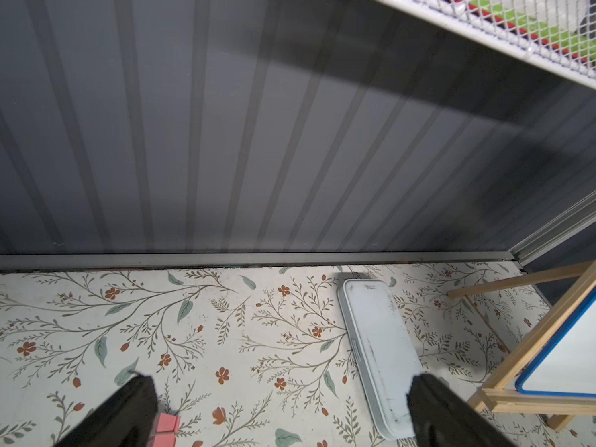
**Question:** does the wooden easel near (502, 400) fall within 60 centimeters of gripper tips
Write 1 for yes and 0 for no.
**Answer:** 1

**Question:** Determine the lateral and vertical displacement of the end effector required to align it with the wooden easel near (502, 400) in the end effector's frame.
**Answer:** right by 26.7 centimeters; down by 22.2 centimeters

